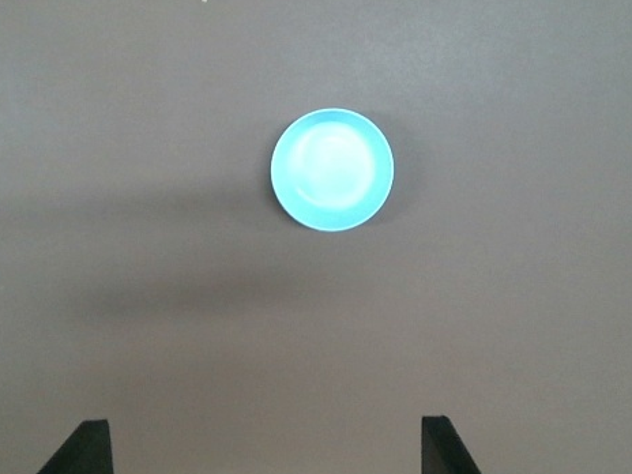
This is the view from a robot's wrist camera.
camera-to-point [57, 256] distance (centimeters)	58.9
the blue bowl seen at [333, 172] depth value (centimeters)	56.1
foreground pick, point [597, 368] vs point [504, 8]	point [504, 8]
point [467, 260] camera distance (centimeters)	58.4
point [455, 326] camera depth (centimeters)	60.1
